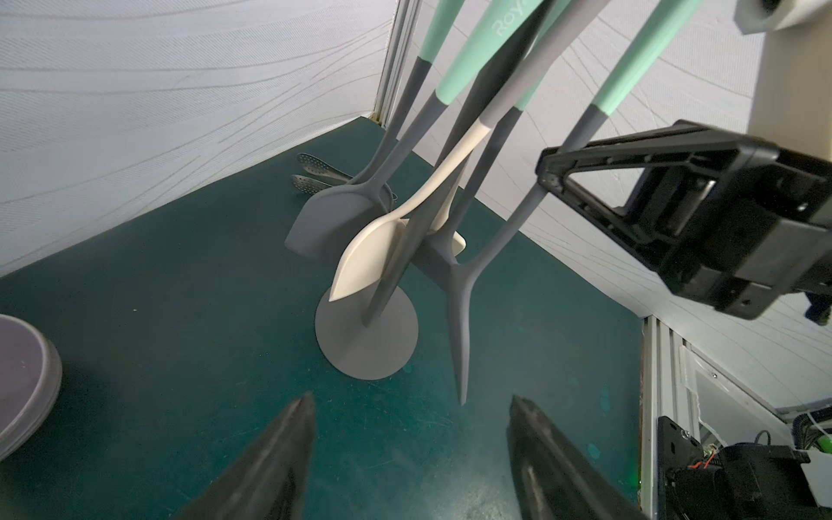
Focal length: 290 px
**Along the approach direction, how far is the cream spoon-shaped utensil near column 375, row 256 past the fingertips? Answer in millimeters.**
175

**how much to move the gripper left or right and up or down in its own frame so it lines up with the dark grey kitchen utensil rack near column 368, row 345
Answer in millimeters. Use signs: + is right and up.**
-55, -178

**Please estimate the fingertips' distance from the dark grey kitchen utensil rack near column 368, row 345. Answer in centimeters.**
29

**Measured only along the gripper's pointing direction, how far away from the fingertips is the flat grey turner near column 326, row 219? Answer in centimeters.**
18

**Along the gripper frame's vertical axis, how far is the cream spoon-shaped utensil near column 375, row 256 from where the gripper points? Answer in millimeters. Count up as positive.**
-36

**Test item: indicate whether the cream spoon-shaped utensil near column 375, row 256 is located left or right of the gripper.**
left

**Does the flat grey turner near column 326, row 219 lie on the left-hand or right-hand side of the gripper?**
left

